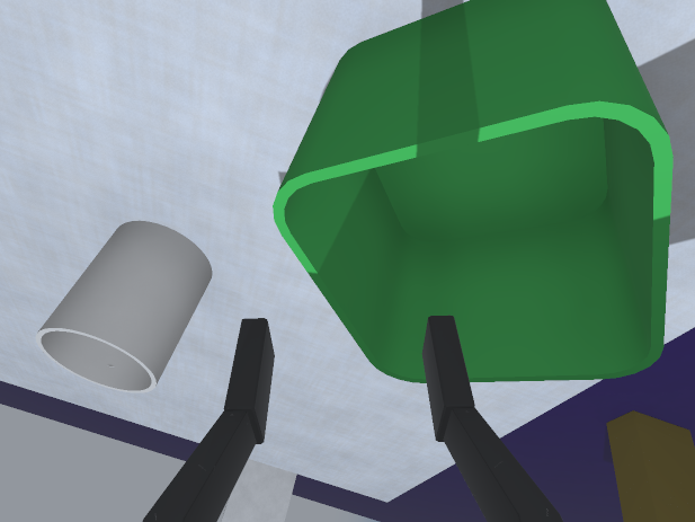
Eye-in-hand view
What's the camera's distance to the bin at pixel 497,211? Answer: Somewhere near 232 millimetres.
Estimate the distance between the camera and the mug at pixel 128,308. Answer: Somewhere near 259 millimetres.
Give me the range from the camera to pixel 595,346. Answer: It's 179 millimetres away.
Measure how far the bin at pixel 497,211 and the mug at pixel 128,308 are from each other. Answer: Estimated: 208 millimetres.
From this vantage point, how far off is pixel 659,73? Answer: Approximately 174 millimetres.
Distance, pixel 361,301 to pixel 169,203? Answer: Just about 156 millimetres.
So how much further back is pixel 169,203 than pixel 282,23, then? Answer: Roughly 94 millimetres.
